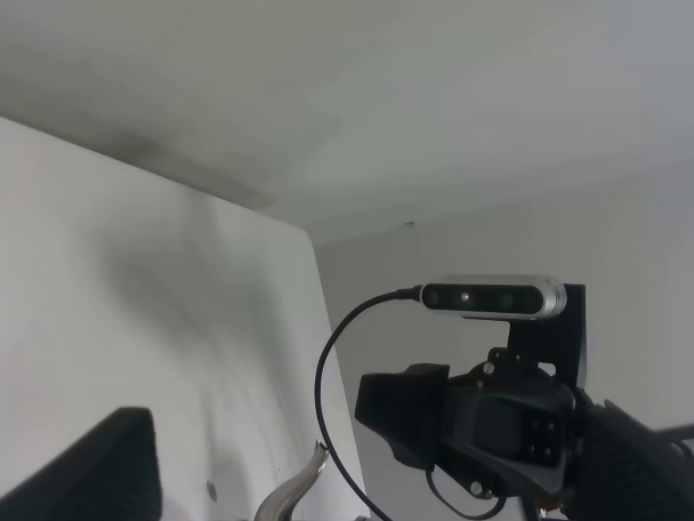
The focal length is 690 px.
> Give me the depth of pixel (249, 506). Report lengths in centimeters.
approximately 47.8 centimeters
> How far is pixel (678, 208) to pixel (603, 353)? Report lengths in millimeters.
approximately 197 millimeters
